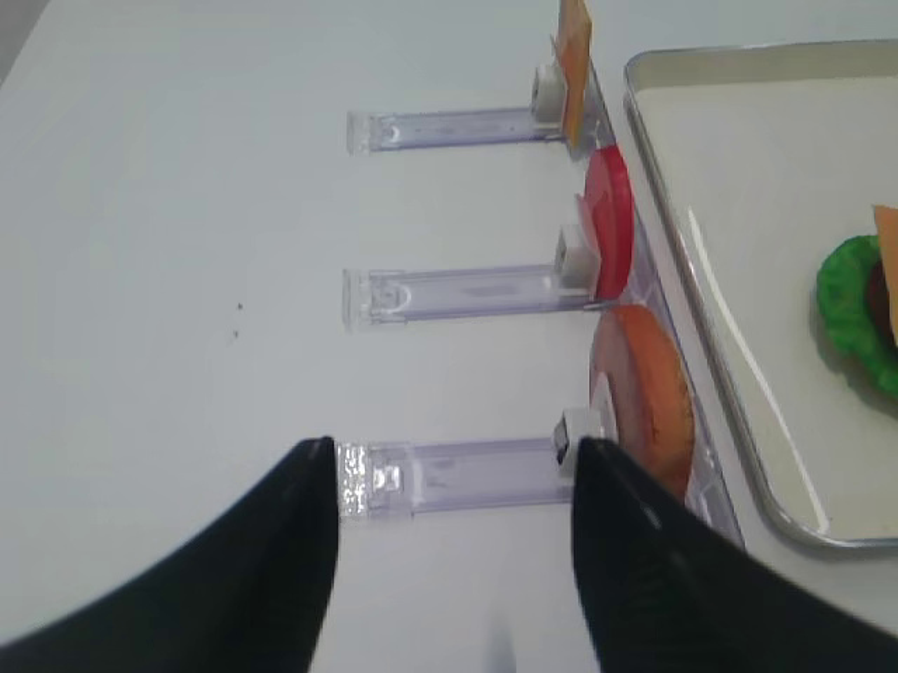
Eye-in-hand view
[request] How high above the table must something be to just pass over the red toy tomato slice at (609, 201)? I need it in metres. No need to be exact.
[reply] 0.08
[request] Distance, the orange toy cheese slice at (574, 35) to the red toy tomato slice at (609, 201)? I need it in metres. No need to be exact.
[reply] 0.14
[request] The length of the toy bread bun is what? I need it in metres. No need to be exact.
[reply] 0.08
